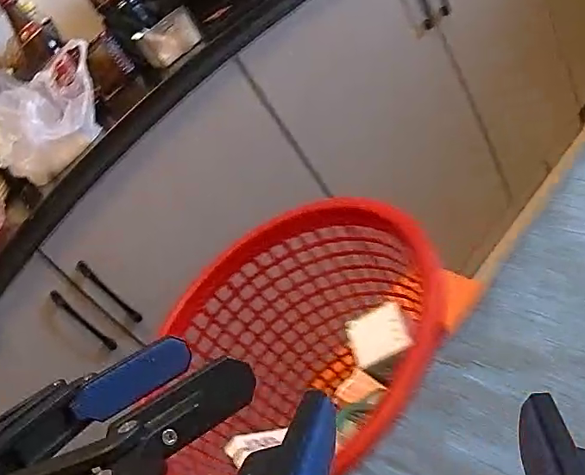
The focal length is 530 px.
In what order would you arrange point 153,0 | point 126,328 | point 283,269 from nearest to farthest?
point 283,269 → point 126,328 → point 153,0

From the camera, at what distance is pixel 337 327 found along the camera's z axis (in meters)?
0.40

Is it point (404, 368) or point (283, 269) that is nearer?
point (404, 368)

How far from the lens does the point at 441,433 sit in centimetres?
18.9

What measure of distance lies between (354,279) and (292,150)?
510 millimetres

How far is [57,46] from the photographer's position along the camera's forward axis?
77.5 cm

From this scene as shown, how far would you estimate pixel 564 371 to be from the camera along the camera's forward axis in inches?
6.91

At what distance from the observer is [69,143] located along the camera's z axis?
26.42 inches

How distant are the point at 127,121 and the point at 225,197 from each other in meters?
0.20

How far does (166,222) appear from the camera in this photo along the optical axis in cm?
76.0

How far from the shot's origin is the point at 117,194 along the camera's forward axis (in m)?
0.71

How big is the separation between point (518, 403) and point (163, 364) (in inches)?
5.87

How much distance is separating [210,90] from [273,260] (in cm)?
45.4

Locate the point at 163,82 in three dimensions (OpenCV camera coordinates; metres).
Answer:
(-0.187, -0.213, 0.704)

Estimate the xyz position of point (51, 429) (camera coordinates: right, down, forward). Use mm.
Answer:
(-105, 75, 194)

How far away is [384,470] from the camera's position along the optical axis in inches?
7.55

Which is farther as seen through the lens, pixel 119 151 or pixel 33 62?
pixel 33 62

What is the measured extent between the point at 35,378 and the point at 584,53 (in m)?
1.48

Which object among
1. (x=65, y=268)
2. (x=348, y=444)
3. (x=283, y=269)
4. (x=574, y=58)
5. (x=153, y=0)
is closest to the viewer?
(x=348, y=444)

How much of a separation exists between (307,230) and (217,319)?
9.1 cm

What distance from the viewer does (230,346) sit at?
14.99 inches

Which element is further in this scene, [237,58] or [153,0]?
[153,0]

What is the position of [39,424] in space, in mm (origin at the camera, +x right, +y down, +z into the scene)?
(-108, 72, 190)
